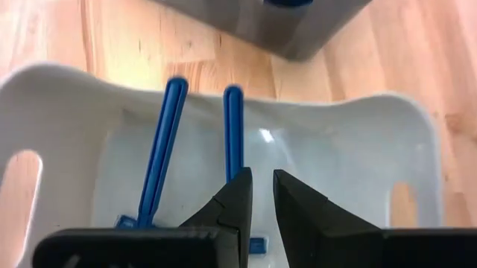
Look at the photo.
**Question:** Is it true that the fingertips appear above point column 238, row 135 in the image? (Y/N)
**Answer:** N.

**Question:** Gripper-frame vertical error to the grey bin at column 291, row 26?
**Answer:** Move the gripper 69 millimetres up.

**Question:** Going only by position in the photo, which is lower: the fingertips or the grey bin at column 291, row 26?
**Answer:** The fingertips are lower in the photo.

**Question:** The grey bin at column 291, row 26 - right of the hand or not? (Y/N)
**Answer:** Y

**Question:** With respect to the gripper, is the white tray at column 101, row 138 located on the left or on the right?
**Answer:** Left, judging by the image.

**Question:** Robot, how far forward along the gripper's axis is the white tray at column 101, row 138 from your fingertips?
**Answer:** The white tray at column 101, row 138 is 65 millimetres ahead.

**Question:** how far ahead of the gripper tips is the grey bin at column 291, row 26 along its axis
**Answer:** Looks like 67 millimetres.

